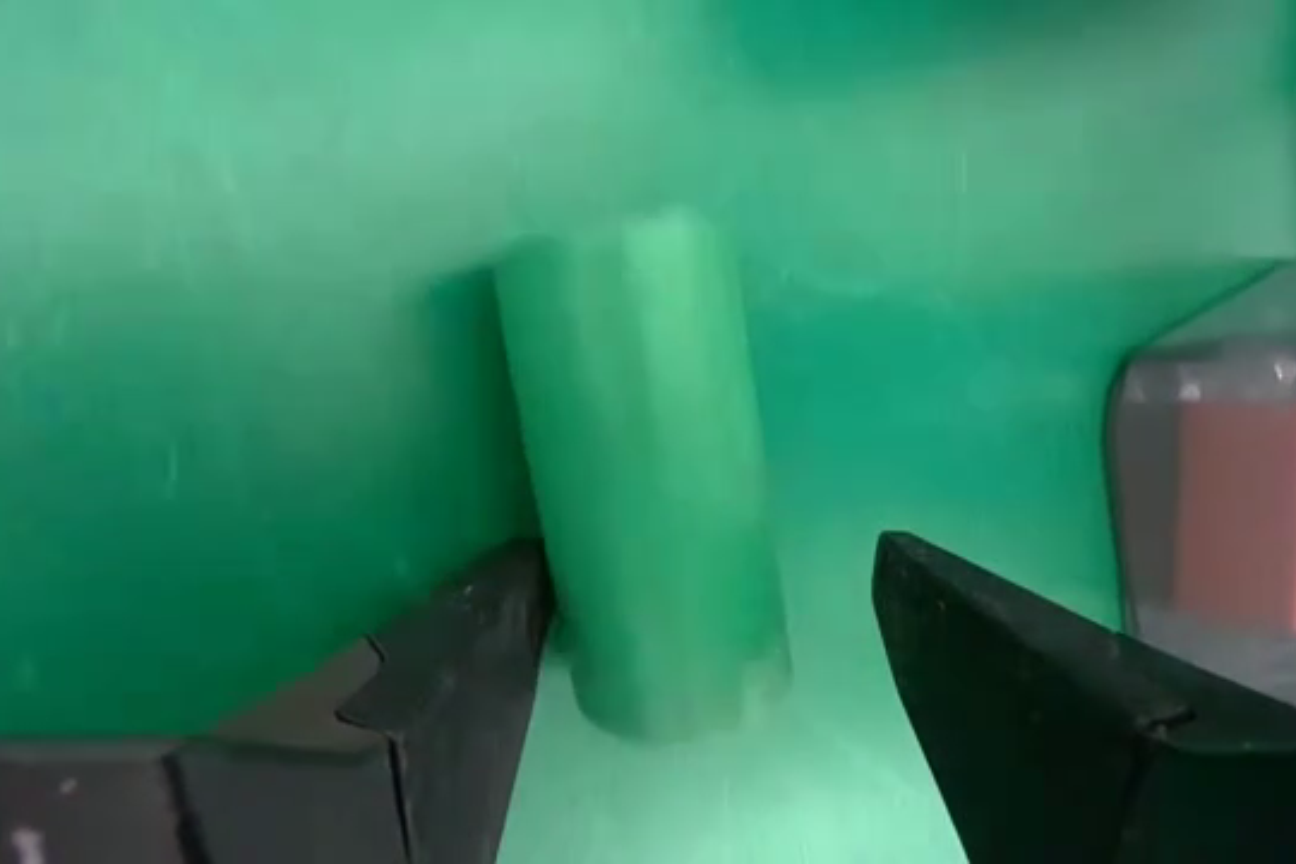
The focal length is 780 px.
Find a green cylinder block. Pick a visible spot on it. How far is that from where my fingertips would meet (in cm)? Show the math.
Where the fingertips would meet: pixel (700, 575), depth ≈ 11.0 cm
Green cylinder block: pixel (646, 457), depth ≈ 9.1 cm
Ahead = object depth − fingertip depth = 9.1 − 11.0 = -1.9 cm
Right of the fingertips ≈ -0.8 cm
Down from the fingertips ≈ -1.7 cm
Straight-line distance = √(ahead² + right² + down²) = √((-1.9)² + (-0.8)² + (-1.7)²) = 2.7 cm
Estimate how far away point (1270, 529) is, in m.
0.17
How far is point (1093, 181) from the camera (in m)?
0.18
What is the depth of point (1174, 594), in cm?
19.4
